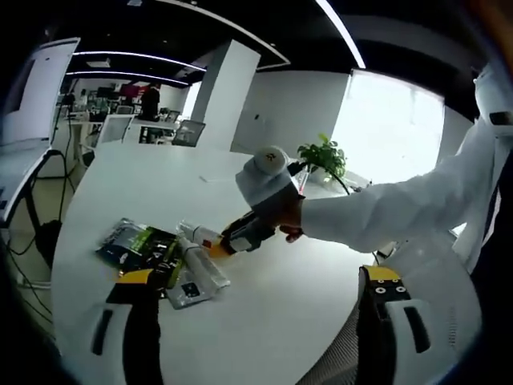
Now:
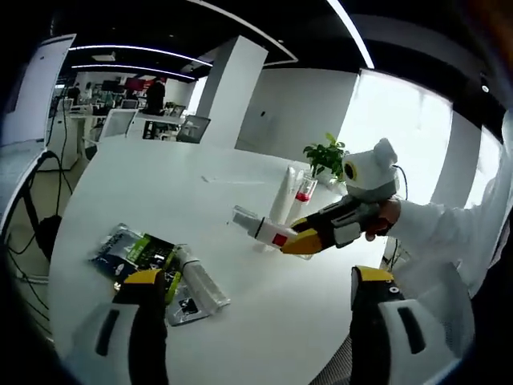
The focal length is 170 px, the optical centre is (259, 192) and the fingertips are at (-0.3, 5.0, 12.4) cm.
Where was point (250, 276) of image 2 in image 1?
[250, 260]
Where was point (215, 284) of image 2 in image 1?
[215, 266]
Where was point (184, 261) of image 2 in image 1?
[186, 247]
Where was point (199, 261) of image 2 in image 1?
[200, 247]
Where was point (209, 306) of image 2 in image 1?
[210, 288]
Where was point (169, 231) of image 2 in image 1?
[170, 224]
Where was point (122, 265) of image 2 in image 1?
[126, 254]
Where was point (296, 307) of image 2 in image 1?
[295, 290]
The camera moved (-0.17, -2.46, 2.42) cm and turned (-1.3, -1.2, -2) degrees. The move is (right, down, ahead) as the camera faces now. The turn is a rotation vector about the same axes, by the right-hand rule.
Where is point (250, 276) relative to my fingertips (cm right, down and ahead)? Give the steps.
In image 1: (250, 260)
Lens distortion: too large to triangulate
Depth ≈ 26.8 cm
Right of the camera ≈ -1.6 cm
Down from the camera ≈ 14.4 cm
From the fingertips = (right, down, depth) - fingertips = (-1.6, 14.4, 26.8) - (-0.3, 5.0, 12.4) = (-1.3, 9.4, 14.4) cm
Between the fingers? no
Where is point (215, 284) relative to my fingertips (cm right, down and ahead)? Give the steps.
In image 1: (215, 266)
Lens distortion: too large to triangulate
Depth ≈ 20.2 cm
Right of the camera ≈ -6.1 cm
Down from the camera ≈ 12.5 cm
From the fingertips = (right, down, depth) - fingertips = (-6.1, 12.5, 20.2) - (-0.3, 5.0, 12.4) = (-5.8, 7.5, 7.8) cm
Between the fingers? no
